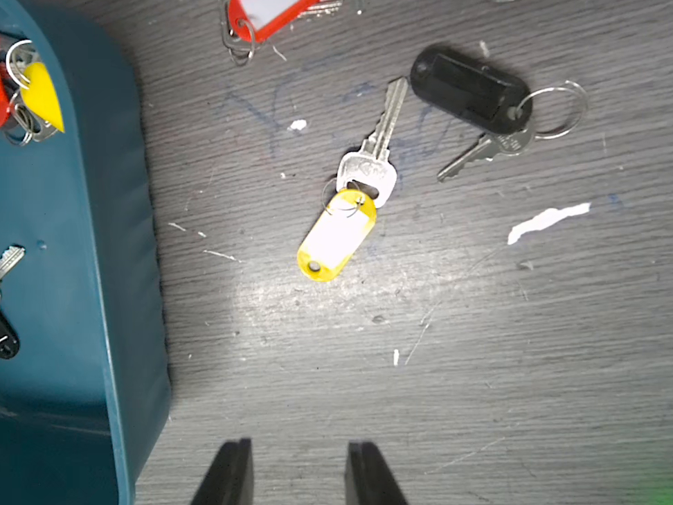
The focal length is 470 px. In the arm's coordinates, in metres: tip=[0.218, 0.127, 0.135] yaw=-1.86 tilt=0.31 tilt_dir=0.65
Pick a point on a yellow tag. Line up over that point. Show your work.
Yellow tag: pixel (347, 219)
Spot straight below the gripper: (385, 235)
Offset right in the image ≈ -0.016 m
Offset up in the image ≈ 0.009 m
Image right, in the arm's axes = (cos(yaw), sin(yaw)) = (cos(-1.86), sin(-1.86)) = (-0.285, -0.958)
Image up, in the arm's axes = (-sin(yaw), cos(yaw)) = (0.958, -0.285)
Move = offset right × image right + offset up × image up = -0.016 × (-0.285, -0.958) + 0.009 × (0.958, -0.285) = (0.013, 0.013) m
Target = tip + move = (0.218, 0.127) + (0.013, 0.013) = (0.231, 0.140) m
Length of the move = √(0.013² + 0.013²) = 0.018 m
Lined up already (within 0.02 m)? 0.018 < 0.02, so yes
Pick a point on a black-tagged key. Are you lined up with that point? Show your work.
Black-tagged key: pixel (458, 83)
Spot straight below the gripper: (385, 235)
Offset right in the image ≈ 0.026 m
Offset up in the image ≈ 0.065 m
Image right, in the arm's axes = (cos(yaw), sin(yaw)) = (cos(-1.86), sin(-1.86)) = (-0.285, -0.958)
Image up, in the arm's axes = (-sin(yaw), cos(yaw)) = (0.958, -0.285)
Move = offset right × image right + offset up × image up = 0.026 × (-0.285, -0.958) + 0.065 × (0.958, -0.285) = (0.055, -0.043) m
Target = tip + move = (0.218, 0.127) + (0.055, -0.043) = (0.273, 0.084) m
Length of the move = √(0.055² + (-0.043)²) = 0.070 m
Lined up (within 0.02 m)? 0.070 ≥ 0.02, so no
